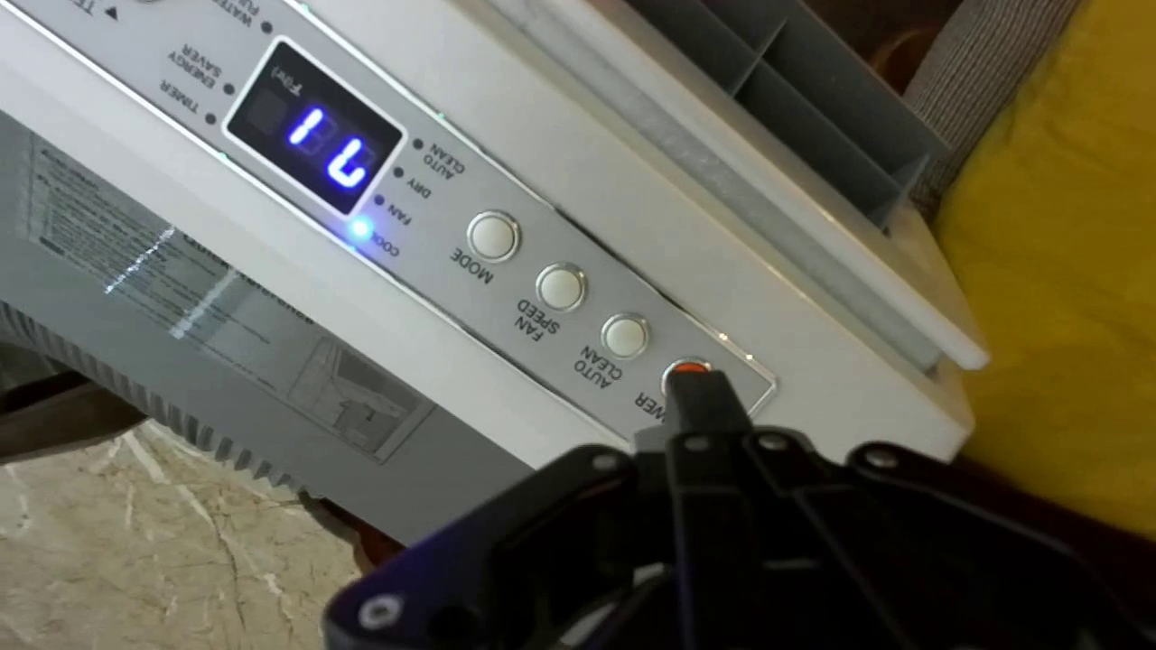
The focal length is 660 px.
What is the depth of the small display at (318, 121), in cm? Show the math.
Physical span ≈ 3.0 cm
Edges: (283, 171), (343, 87)
Span in pixels = sqrt((343 - 283)^2 + (171 - 87)^2) = 103 px
Distance = focal length * physical span / span in pixels = 660 * 3.0 / 103 = 19.2 cm
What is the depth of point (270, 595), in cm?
64.7
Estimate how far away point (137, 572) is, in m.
0.647
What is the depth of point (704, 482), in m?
0.110
